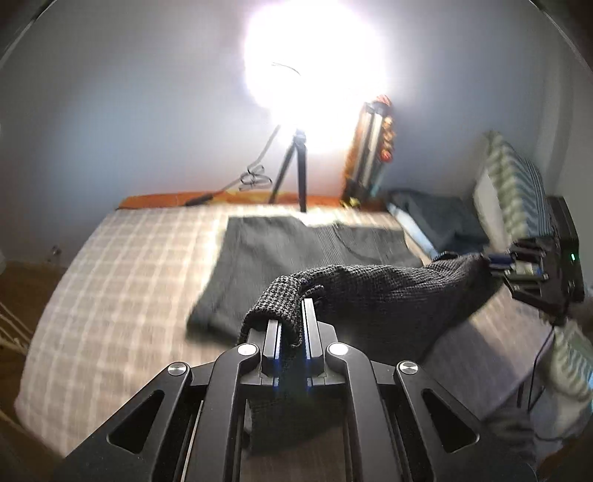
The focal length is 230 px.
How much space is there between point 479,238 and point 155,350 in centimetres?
70.2

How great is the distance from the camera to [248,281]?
1.059 feet

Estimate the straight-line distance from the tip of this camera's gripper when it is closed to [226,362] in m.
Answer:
0.066

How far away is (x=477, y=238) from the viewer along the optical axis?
44.4 centimetres

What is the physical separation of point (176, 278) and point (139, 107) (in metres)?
0.440

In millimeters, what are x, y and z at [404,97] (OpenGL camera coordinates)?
(307, 411, -477)

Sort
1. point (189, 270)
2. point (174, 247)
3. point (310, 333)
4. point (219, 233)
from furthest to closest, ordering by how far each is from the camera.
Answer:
point (219, 233) > point (174, 247) > point (189, 270) > point (310, 333)

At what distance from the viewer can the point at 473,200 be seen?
2.217ft

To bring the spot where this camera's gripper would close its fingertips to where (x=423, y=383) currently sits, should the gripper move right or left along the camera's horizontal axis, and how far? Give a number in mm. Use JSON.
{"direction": "right", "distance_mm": 42}

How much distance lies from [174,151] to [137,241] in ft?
0.820

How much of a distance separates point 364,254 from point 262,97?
363 mm

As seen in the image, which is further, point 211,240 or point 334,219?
point 334,219

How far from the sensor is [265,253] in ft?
1.186

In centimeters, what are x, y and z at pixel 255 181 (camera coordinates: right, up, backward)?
(-8.9, 15.6, -53.7)

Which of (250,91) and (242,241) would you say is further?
(250,91)

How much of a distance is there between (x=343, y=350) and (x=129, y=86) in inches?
25.70

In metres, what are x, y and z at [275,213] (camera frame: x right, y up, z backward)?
(-0.039, 0.075, -0.516)

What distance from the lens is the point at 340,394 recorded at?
0.065 m

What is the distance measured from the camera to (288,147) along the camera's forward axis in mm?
495

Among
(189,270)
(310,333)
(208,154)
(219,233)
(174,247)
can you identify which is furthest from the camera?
(208,154)

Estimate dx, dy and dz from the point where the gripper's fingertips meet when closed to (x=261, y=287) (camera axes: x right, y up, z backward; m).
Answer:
(-0.044, -0.024, -0.185)

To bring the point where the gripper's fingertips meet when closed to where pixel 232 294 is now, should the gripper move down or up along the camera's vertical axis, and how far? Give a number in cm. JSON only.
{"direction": "down", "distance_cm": 3.0}

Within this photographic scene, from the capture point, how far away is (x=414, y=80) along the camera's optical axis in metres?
0.443

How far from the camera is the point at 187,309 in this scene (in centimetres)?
27.9

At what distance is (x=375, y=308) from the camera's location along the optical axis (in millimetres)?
156

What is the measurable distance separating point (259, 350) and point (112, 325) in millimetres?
287

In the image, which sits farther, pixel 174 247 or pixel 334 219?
pixel 334 219
